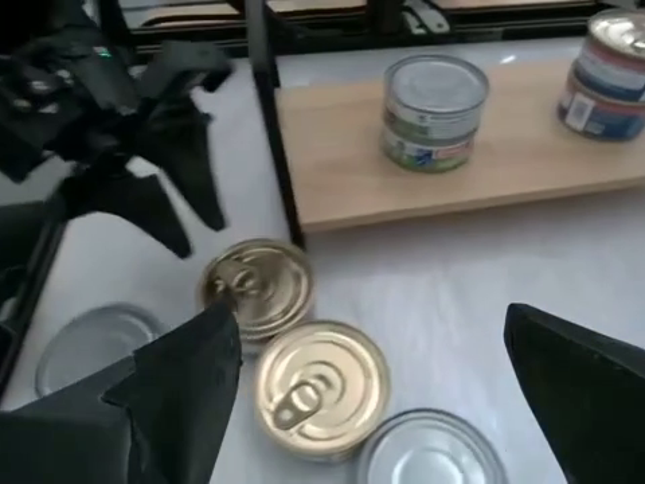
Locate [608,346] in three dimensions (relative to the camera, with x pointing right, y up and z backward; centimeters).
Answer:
(5.2, -1.9, -7.5)

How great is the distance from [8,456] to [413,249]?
1.178 feet

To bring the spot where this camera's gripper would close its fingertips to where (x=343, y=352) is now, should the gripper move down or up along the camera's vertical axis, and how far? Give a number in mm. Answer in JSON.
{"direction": "down", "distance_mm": 52}

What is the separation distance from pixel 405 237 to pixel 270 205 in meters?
0.133

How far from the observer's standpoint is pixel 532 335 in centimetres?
8.9

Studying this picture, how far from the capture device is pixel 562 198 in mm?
410

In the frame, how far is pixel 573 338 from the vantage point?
0.079 meters

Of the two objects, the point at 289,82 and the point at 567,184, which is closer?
the point at 567,184

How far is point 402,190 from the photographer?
0.372 meters

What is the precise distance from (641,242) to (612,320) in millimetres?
96

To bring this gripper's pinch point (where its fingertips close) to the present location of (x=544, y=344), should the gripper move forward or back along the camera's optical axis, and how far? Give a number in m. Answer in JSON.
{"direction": "back", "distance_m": 0.024}

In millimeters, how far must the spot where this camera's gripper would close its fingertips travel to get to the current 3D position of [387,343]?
228

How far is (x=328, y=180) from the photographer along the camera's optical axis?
15.09 inches

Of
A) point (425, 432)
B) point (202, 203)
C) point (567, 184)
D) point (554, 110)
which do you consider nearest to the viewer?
point (425, 432)

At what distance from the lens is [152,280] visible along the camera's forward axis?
1.234 ft

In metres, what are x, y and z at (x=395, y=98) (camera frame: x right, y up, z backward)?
(0.059, 0.115, -0.344)

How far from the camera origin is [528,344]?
0.299ft

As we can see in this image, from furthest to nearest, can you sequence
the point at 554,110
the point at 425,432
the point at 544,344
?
the point at 554,110 → the point at 425,432 → the point at 544,344

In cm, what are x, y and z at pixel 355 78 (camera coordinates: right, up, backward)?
(4.3, 21.0, -55.6)

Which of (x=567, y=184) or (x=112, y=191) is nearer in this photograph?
(x=112, y=191)

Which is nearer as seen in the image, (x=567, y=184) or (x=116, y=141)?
(x=116, y=141)

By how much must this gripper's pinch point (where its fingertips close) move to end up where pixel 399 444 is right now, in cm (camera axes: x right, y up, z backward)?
(3.0, -9.9, -14.0)

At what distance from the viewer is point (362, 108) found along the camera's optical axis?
44.9 cm

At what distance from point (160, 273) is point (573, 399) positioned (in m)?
0.356

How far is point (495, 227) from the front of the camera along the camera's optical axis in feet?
1.285

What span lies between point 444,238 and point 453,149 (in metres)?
0.079

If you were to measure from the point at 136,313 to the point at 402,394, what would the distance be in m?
0.218
